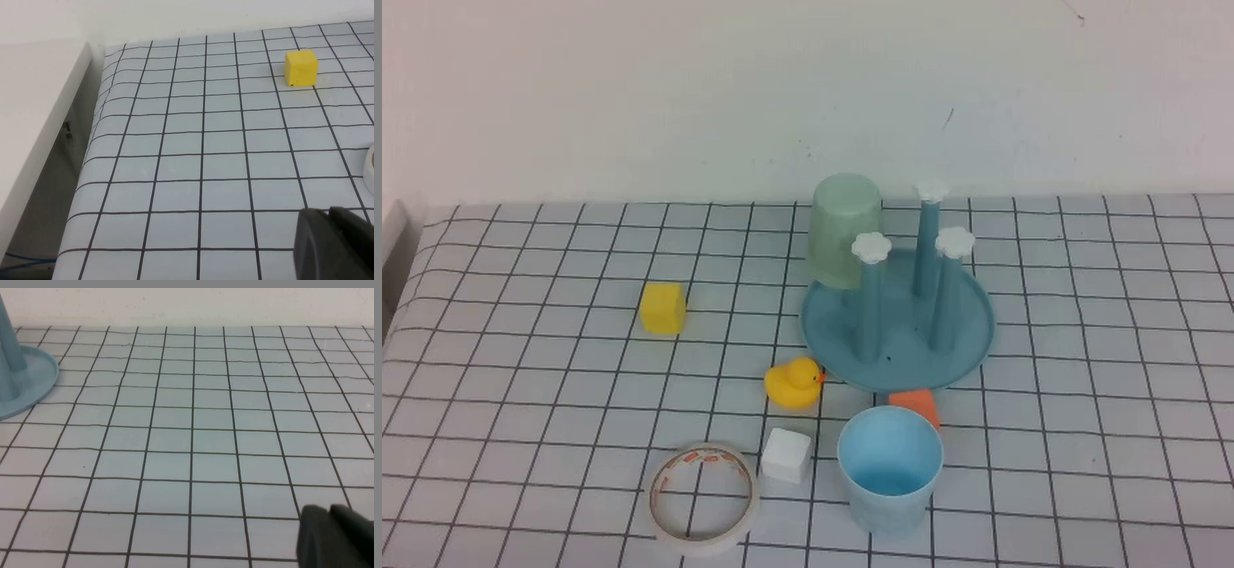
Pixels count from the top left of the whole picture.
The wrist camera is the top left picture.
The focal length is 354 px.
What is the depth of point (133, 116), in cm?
46.1
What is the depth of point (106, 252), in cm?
30.6
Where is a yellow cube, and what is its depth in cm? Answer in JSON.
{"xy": [301, 67], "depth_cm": 46.4}
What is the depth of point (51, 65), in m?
0.581
